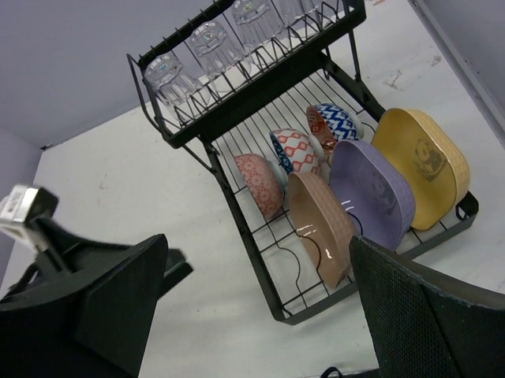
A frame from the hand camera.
Is the yellow plate @ [409, 138] right of the gripper or left of it? Right
